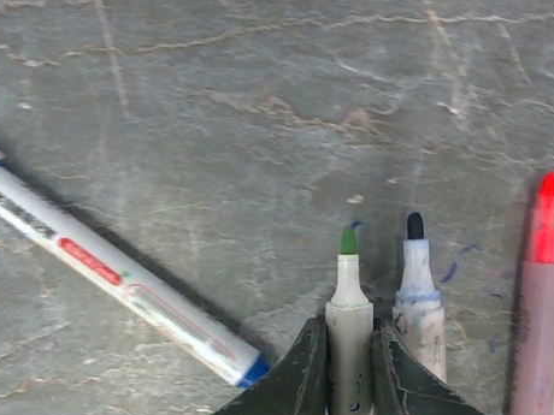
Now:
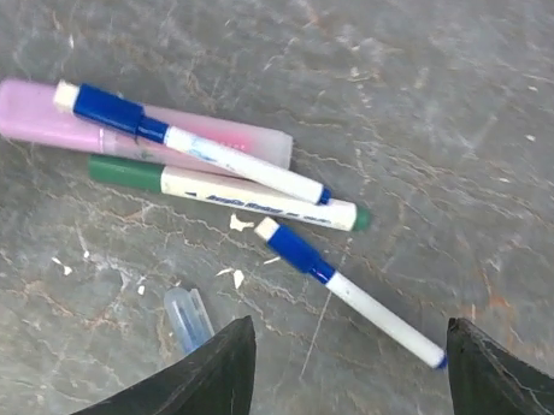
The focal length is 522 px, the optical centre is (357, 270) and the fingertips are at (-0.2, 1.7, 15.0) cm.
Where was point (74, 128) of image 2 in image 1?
out of view
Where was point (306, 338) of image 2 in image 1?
[97, 48]
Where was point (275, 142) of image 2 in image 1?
out of view
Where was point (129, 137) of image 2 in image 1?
out of view
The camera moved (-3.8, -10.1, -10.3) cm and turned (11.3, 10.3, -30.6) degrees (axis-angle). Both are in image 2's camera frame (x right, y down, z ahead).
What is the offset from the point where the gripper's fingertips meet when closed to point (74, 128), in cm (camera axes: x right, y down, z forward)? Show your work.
Same point in image 1: out of view, so can't triangulate
Estimated depth ≈ 20.6 cm
Right of the camera ≈ -11.3 cm
Down from the camera ≈ -5.7 cm
Offset = (right, down, depth) − fingertips = (-11.3, -5.7, 20.6) − (-0.2, 1.7, 15.0) = (-11.1, -7.4, 5.6) cm
Between the fingers? no
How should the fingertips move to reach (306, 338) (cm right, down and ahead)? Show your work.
Same point in image 1: (97, 48)
Lens distortion: small
Corrected for the turn = (97, 48) rotated by (-11.3, -10.3, 30.6) degrees = (131, 22)
Disparity in y = 22 − 338 = -316 px
Pixels from centre = 22 − 270 = -248 px
Depth = (focal length × move down − pixels from centre × move ahead) / disparity = (522 × (-10.1) − (-248) × (-10.3)) / (-316) = (-5272.2 − 2554.4) / (-316) = -7826.6 / (-316) = 24.8 cm
Right of the camera = (x − centre x) × depth / focal length = (306 − 357) × 24.8 / 522 = -2.4 cm
Down from the camera = (y − centre y) × depth / focal length = (338 − 270) × 24.8 / 522 = 3.2 cm
Offset = (right, down, depth) − fingertips = (-2.4, 3.2, 24.8) − (-0.2, 1.7, 15.0) = (-2.2, 1.5, 9.8) cm
Between the fingers? no
